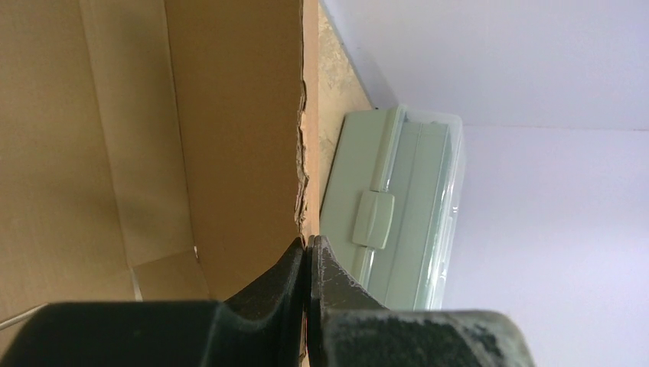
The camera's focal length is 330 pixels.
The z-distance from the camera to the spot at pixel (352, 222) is 55 cm.
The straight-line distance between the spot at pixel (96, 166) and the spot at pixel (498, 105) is 72 cm.
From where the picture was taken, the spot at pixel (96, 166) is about 25 cm away.
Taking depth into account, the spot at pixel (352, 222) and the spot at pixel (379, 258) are 7 cm apart.
